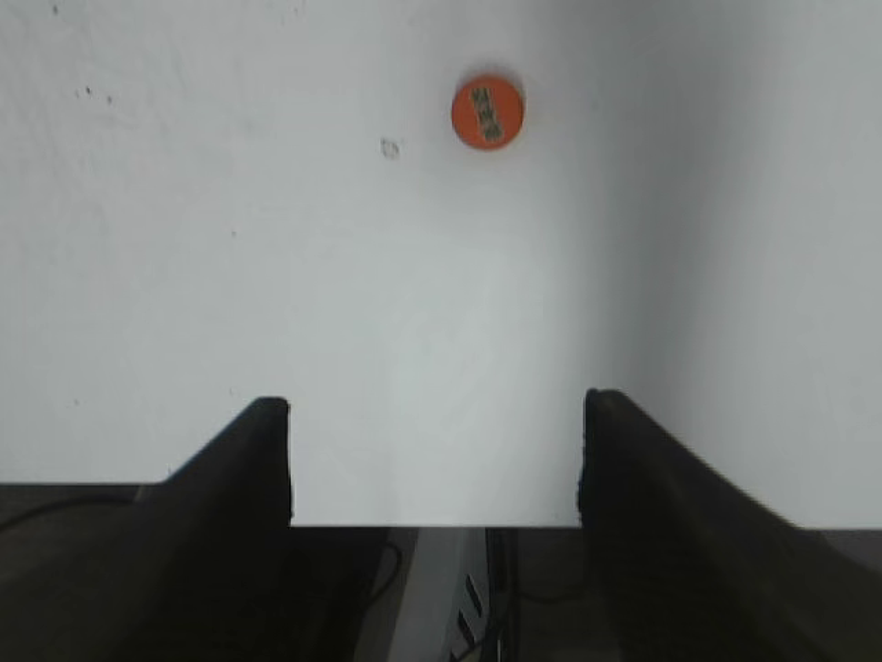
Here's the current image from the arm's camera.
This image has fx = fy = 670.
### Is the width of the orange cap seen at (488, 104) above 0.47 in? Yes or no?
yes

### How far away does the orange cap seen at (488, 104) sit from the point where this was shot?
10.2 in

